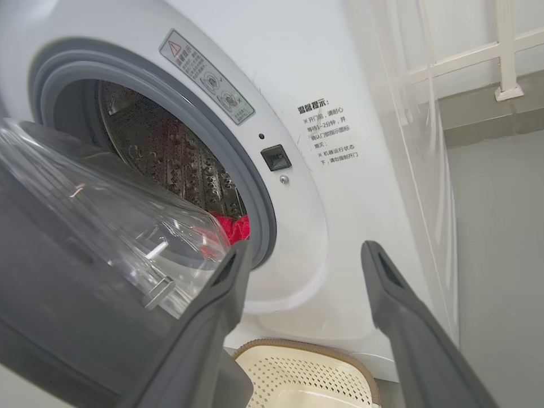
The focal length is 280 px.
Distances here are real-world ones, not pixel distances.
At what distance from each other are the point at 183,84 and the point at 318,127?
0.400ft

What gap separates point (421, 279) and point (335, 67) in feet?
0.659

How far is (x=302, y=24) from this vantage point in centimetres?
14.8

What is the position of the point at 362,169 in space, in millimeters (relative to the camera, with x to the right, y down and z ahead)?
(65, -25, 193)

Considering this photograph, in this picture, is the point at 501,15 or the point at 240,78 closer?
the point at 240,78

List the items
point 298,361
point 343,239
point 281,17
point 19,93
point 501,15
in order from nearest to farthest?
point 281,17 → point 343,239 → point 19,93 → point 298,361 → point 501,15

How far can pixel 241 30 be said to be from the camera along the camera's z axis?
164 millimetres

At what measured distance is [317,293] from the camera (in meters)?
0.337

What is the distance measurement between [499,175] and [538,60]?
18.93 inches

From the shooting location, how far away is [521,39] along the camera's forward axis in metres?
0.693

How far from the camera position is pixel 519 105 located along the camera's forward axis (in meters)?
0.746

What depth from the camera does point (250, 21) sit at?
15.9cm

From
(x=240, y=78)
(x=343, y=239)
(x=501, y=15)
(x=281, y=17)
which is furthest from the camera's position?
(x=501, y=15)

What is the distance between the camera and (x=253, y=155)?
25.4cm

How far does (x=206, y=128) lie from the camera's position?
0.250 metres

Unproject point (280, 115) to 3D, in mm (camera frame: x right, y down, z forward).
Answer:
(6, -62, 193)

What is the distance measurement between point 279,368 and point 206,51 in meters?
0.531

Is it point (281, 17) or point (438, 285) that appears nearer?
point (281, 17)

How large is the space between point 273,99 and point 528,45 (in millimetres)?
969

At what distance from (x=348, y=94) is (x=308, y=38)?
0.038 meters

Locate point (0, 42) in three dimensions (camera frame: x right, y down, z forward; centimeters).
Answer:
(-26.9, -16.0, 27.7)

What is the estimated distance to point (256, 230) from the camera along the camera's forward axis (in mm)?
326
